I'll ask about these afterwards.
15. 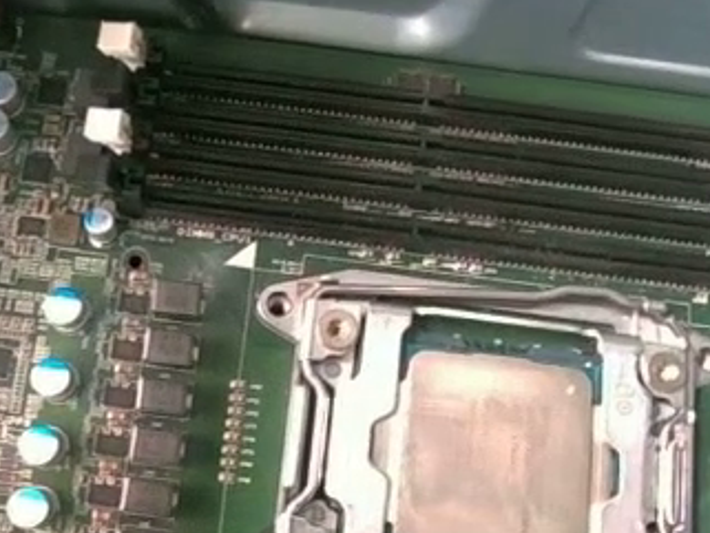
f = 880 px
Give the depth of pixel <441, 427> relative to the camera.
180 mm, roughly.
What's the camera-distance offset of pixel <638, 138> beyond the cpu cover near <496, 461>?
Around 28 mm deeper.
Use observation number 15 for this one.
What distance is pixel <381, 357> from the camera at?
About 183 mm from the camera.
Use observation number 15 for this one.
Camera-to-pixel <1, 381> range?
177 mm.
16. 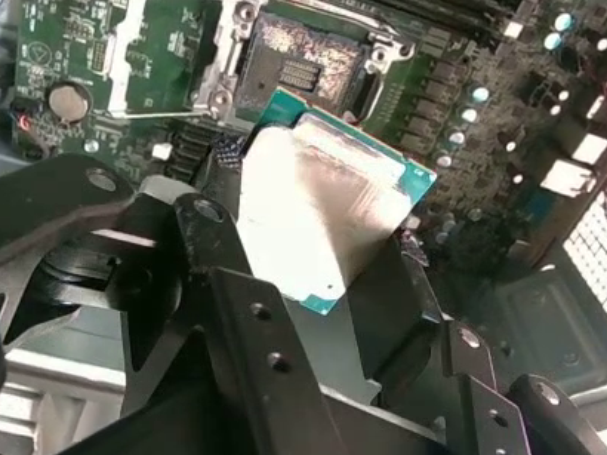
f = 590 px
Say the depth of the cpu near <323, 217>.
Its depth is about 146 mm.
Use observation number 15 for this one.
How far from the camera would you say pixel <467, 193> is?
Roughly 201 mm.
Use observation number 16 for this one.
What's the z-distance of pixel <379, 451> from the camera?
It's roughly 82 mm from the lens.
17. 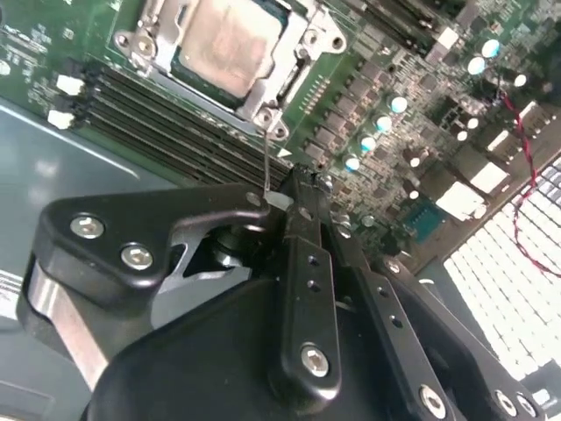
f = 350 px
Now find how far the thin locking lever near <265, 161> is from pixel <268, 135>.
That's roughly 16 mm.
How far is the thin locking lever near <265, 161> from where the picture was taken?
Maybe 208 mm.
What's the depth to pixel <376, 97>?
It's about 189 mm away.
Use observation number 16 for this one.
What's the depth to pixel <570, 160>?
About 312 mm.
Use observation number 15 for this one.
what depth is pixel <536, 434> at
It's about 183 mm away.
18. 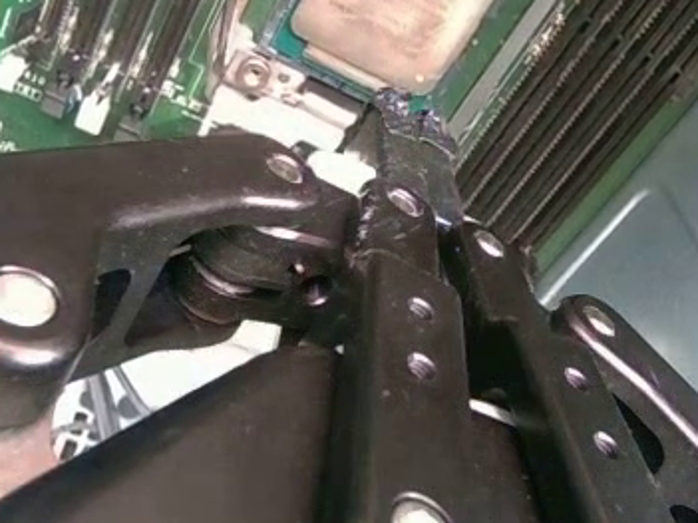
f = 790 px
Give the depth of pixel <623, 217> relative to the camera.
Roughly 236 mm from the viewpoint.
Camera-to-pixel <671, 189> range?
It's 220 mm away.
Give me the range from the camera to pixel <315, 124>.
Around 216 mm.
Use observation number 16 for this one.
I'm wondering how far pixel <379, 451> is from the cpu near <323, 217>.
73 mm
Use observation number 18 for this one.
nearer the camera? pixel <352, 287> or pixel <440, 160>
That would be pixel <352, 287>.
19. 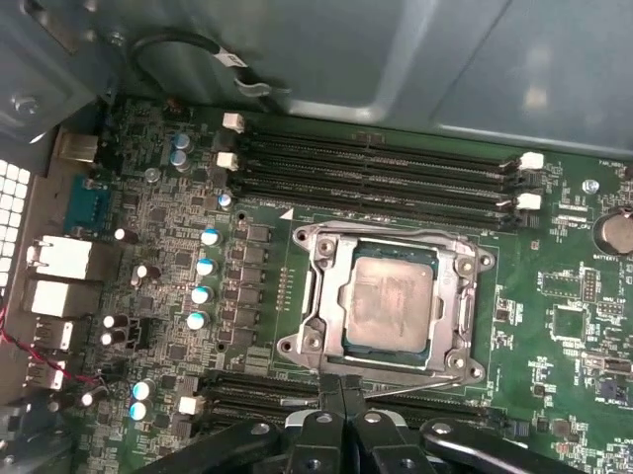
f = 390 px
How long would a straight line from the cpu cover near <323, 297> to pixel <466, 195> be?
About 90 mm apart.
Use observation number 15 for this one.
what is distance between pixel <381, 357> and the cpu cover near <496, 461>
Approximately 31 mm.
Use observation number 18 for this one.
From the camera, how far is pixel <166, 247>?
Its depth is about 95 mm.
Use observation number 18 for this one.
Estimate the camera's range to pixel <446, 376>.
Estimated at 83 mm.
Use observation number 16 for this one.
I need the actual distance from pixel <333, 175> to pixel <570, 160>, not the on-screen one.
Looks like 217 mm.
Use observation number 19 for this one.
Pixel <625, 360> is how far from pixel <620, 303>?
It comes to 30 mm.
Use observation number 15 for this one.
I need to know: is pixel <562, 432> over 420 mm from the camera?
No
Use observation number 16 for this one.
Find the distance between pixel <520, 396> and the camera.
It's roughly 112 mm from the lens.
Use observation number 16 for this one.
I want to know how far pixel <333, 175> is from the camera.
Estimated at 140 mm.
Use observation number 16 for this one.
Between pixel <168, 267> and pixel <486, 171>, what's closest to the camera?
Pixel <168, 267> is closer to the camera.
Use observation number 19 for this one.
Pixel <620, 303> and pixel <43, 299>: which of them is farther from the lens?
That's pixel <620, 303>.
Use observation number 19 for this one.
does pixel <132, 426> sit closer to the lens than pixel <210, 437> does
No
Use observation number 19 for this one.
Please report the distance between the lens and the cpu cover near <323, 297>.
I'd say 191 mm.
